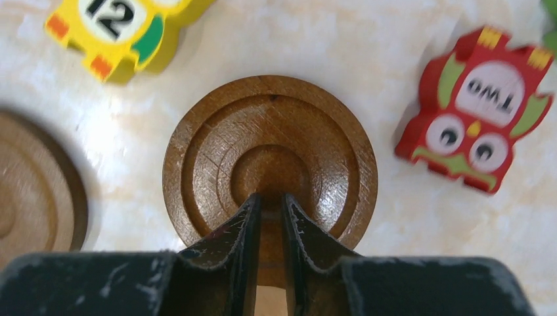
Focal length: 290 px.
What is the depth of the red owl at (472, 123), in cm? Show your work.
Actual span ≈ 6.8 cm
Opposite edges: (451, 177), (508, 35)
Span in pixels = √((508 - 451)² + (177 - 35)²) = 153 px
Depth = focal length · actual span / span in pixels = 290 · 6.8 / 153 = 12.9 cm
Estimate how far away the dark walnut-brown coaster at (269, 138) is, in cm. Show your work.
Actual span ≈ 10.9 cm
Opposite edges: (178, 125), (366, 227)
Span in pixels = √((366 - 178)² + (227 - 125)²) = 214 px
Depth = focal length · actual span / span in pixels = 290 · 10.9 / 214 = 14.8 cm
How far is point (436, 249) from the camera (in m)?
0.159
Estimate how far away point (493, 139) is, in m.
0.131
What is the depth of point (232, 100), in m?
0.141
